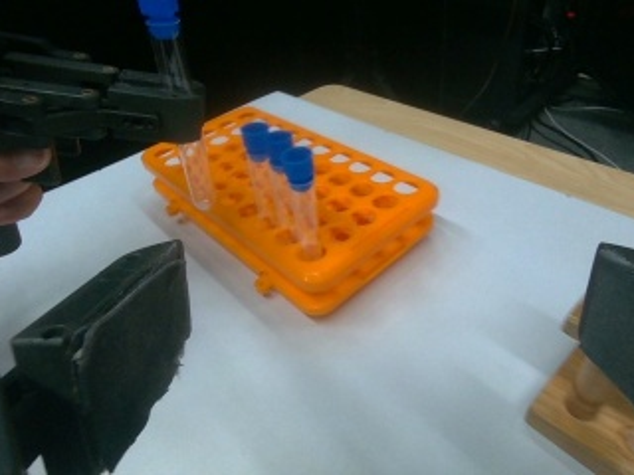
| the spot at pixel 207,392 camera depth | 25.3 centimeters |
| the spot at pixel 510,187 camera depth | 36.3 centimeters |
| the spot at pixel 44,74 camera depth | 20.9 centimeters |
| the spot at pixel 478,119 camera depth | 152.5 centimeters |
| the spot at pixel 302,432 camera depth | 22.7 centimeters |
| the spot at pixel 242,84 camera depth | 135.8 centimeters |
